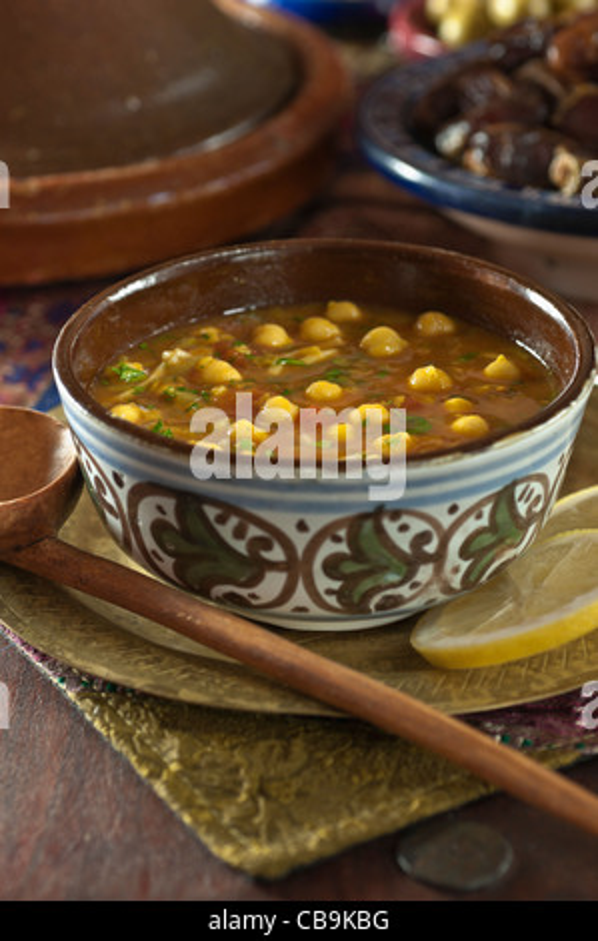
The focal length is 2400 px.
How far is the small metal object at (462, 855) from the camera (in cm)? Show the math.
Edges: (395, 853), (514, 860)
True size ≈ 3.0 cm
Size in pixels = sqrt((514 - 395)^2 + (860 - 853)^2) = 119 px
Distance from the camera = focal length * true size / size in pixels = 2400 * 3.0 / 119 = 60.5 cm
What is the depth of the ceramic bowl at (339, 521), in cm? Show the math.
Edges: (54, 372), (597, 372)
True size ≈ 14.3 cm
Size in pixels = 597 - 54 = 543 px
Distance from the camera = focal length * true size / size in pixels = 2400 * 14.3 / 543 = 63.2 cm
